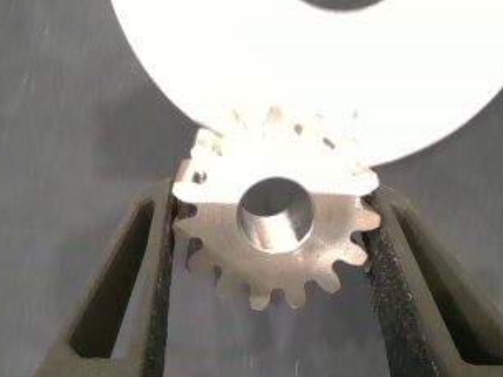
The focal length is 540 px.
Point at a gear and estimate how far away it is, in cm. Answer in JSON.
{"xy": [273, 168], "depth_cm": 10.3}
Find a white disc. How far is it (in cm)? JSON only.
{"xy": [400, 63], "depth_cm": 16.6}
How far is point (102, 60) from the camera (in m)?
0.161
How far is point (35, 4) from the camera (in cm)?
15.6
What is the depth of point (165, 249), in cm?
10.3
